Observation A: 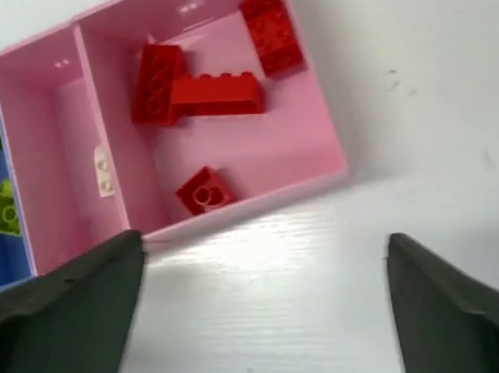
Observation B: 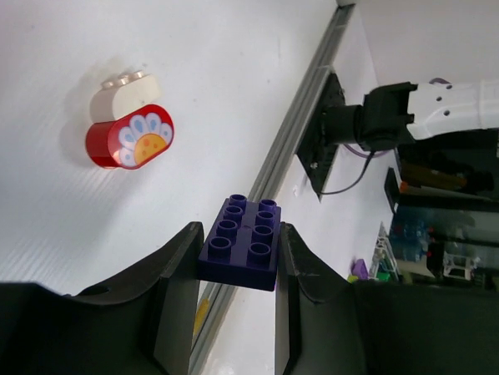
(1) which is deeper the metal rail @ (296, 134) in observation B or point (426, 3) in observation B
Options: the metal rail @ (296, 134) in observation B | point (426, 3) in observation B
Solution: point (426, 3) in observation B
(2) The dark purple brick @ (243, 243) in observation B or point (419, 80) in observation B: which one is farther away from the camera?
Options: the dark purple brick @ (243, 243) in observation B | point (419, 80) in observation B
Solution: point (419, 80) in observation B
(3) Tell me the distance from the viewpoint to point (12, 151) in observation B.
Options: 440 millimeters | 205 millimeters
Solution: 205 millimeters
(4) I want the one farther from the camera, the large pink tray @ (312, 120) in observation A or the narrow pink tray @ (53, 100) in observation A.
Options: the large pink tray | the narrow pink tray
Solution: the narrow pink tray
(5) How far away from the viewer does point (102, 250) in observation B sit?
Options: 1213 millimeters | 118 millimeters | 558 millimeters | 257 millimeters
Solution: 257 millimeters
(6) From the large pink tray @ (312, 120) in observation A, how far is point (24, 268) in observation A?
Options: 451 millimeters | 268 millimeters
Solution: 268 millimeters
